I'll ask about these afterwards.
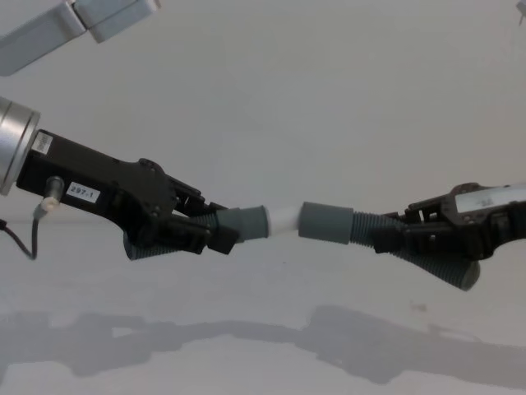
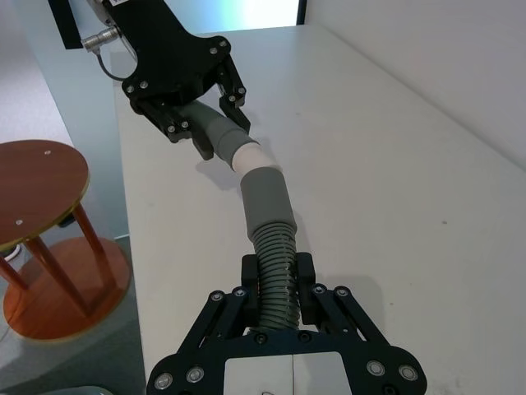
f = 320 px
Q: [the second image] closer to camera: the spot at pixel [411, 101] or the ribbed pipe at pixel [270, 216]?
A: The ribbed pipe at pixel [270, 216].
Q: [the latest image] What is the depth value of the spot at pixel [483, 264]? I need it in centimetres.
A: 33.1 cm.
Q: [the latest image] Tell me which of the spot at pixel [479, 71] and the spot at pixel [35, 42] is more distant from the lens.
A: The spot at pixel [35, 42].
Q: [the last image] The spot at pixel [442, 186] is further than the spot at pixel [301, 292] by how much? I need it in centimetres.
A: 25.0 cm.
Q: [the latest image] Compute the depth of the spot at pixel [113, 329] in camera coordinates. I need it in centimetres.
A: 110.3 cm.
